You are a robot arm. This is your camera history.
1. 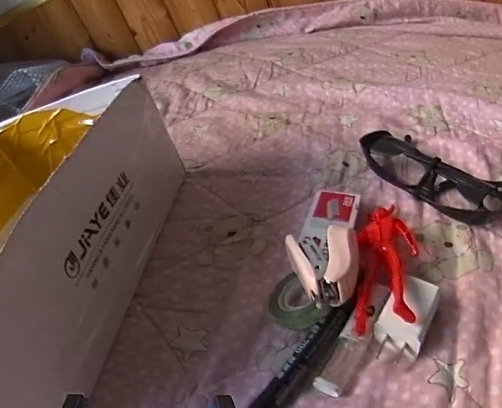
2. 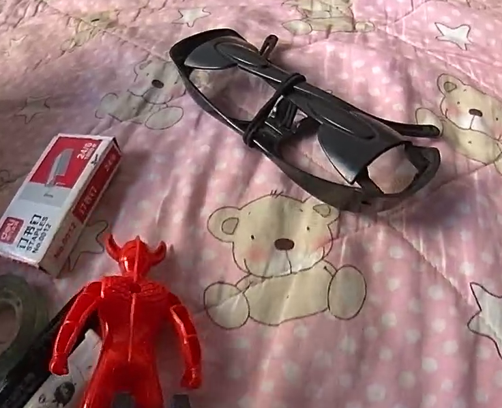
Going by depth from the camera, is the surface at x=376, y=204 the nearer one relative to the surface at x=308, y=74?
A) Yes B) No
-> A
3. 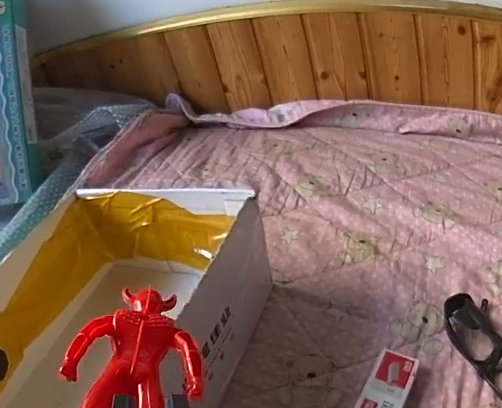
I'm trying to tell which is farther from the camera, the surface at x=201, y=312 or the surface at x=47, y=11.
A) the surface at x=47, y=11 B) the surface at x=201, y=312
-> A
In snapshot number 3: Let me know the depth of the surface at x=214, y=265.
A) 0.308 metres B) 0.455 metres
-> A
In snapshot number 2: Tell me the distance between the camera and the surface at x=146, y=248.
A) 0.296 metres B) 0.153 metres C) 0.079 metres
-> B
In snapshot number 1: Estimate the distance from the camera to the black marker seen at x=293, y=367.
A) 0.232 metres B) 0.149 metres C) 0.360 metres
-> A
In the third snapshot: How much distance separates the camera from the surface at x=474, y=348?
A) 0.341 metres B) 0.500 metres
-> A
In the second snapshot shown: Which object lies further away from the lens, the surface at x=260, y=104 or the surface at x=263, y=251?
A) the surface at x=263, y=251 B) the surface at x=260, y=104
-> B
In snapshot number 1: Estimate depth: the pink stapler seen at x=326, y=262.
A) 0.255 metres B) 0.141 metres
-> A
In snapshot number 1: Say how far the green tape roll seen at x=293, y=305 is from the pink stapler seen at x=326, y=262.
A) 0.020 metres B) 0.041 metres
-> B
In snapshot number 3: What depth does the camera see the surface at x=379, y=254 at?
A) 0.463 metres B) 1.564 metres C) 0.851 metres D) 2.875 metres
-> A
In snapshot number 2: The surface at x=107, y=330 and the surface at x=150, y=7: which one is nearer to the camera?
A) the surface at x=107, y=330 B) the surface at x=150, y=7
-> A
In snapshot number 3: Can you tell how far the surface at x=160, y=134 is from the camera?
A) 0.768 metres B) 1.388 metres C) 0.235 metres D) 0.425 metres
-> A
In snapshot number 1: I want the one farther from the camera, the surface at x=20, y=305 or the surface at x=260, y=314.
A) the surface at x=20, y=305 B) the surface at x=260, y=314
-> B
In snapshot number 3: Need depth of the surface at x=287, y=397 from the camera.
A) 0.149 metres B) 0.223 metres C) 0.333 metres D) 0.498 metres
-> C
